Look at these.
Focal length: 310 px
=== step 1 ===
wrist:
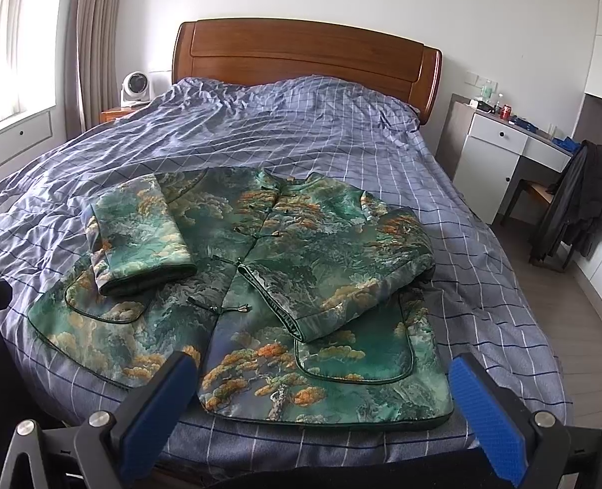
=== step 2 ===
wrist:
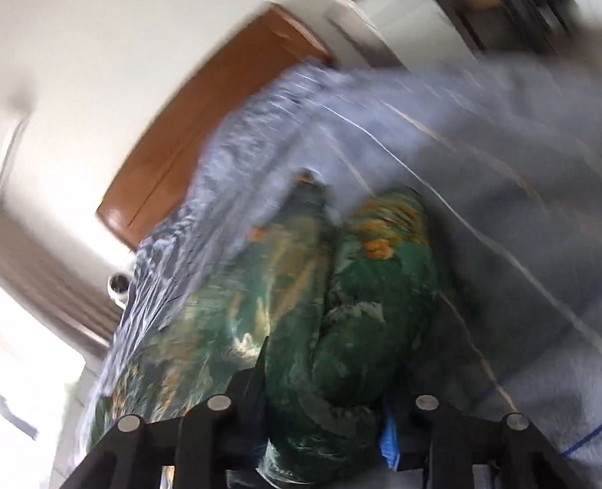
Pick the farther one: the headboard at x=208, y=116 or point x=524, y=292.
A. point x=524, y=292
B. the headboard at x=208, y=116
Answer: B.
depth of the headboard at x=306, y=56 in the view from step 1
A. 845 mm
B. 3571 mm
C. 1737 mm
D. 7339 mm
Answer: C.
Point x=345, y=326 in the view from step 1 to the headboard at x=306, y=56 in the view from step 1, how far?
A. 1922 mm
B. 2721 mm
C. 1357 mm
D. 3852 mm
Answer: A.
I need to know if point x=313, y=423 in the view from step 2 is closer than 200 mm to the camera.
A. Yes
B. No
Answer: A.
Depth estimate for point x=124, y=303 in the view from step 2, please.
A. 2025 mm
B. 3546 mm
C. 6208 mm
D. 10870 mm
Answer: A.
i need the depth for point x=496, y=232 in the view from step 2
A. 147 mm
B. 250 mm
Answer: A.
